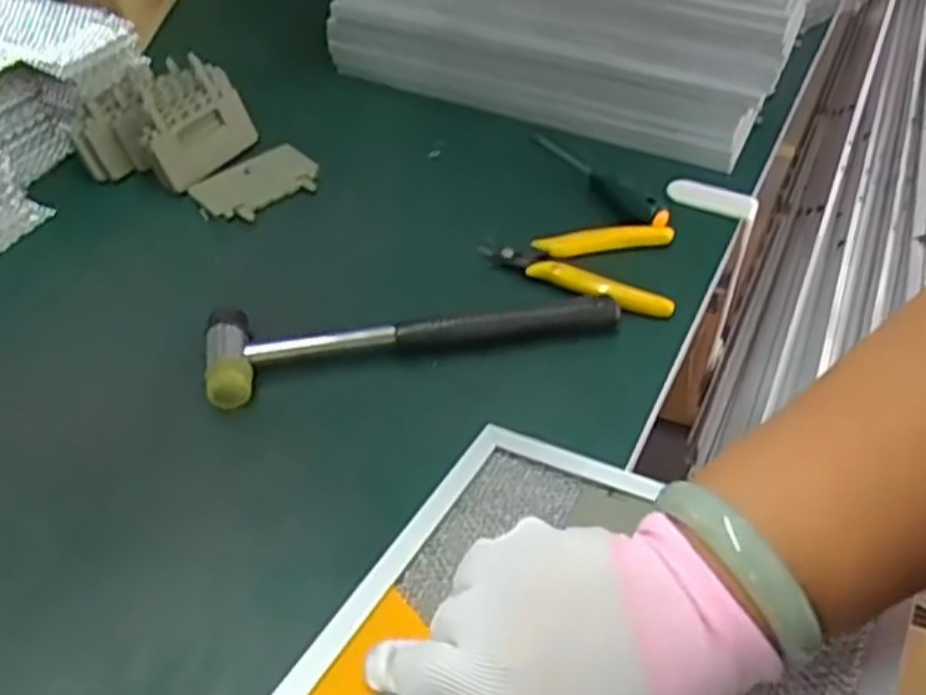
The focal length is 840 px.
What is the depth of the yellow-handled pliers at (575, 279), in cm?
53.8
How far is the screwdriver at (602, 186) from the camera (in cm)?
59.9
